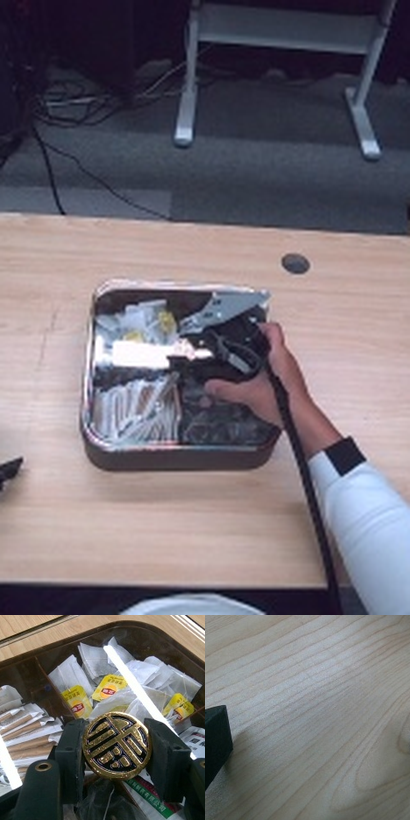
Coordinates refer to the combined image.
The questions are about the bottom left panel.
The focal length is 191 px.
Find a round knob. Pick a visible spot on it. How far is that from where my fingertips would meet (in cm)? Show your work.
Where the fingertips would meet: pixel (112, 731), depth: about 11.2 cm
Round knob: pixel (116, 745), depth: about 9.0 cm
Ahead = object depth - fingertip depth = 9.0 - 11.2 = -2.2 cm
Right of the fingertips: about 0.0 cm
Down from the fingertips: about 0.6 cm
Total distance = sqrt(ahead^2 + right^2 + down^2) = sqrt((-2.2)^2 + 0.0^2 + 0.6^2) = 2.3 cm
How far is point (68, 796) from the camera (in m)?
0.075
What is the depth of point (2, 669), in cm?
16.9
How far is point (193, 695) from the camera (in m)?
0.189
